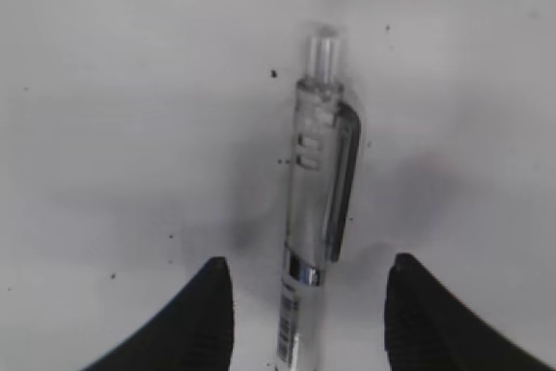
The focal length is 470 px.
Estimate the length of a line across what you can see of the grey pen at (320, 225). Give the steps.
Actual size ≈ 1.5 cm
Opposite edges: (286, 222), (343, 227)
Size in the image = √((343 − 286)² + (227 − 222)²) = 57 px
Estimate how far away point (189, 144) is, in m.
0.118
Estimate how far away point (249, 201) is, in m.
0.123
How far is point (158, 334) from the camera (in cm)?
8.2
